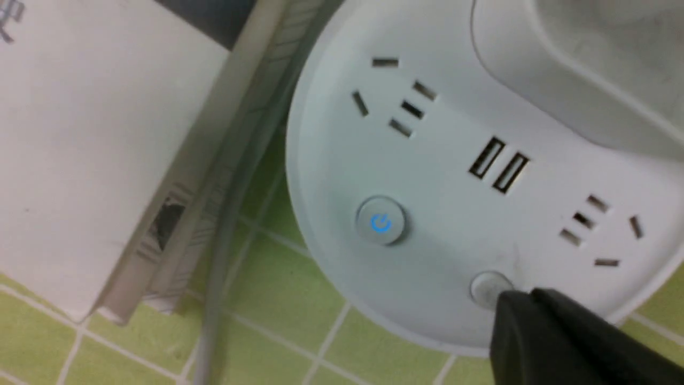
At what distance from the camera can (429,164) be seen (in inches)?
5.92

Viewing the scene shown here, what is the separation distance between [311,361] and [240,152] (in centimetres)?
9.3

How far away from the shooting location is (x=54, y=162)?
0.152 meters

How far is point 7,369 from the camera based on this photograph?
0.217m

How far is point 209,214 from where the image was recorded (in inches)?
7.22

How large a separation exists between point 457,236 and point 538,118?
4.3cm

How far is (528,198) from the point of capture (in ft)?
0.494

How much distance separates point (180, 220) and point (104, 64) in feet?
0.182

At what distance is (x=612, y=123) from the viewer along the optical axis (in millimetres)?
110

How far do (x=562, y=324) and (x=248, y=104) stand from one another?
0.118 metres

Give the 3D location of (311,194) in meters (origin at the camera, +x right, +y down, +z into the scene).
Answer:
(-0.013, -0.002, 0.158)

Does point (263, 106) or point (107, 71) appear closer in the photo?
point (107, 71)

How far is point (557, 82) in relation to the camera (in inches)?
4.13

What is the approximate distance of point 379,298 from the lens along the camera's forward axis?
0.165 m

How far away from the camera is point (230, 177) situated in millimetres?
178

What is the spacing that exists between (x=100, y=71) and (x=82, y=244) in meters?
0.055

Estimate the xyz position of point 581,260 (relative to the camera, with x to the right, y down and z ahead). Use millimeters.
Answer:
(72, 19, 154)

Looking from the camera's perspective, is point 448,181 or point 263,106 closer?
point 448,181

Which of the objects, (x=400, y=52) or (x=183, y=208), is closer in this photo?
(x=400, y=52)

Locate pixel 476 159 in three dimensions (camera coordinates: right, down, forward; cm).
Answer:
(3.8, -1.3, 14.9)

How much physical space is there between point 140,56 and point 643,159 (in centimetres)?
15.2
